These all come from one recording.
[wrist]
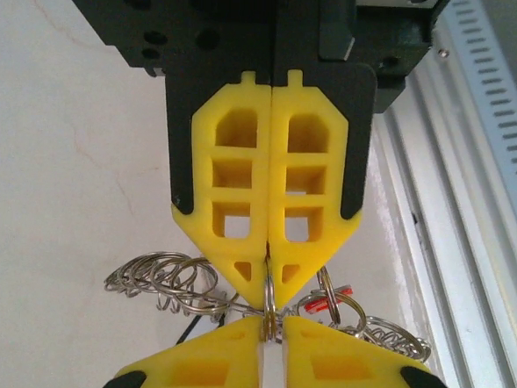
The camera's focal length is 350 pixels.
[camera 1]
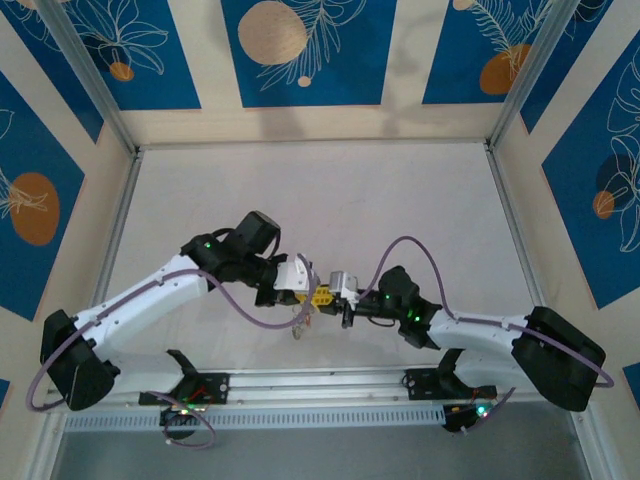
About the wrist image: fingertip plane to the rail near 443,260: 153mm
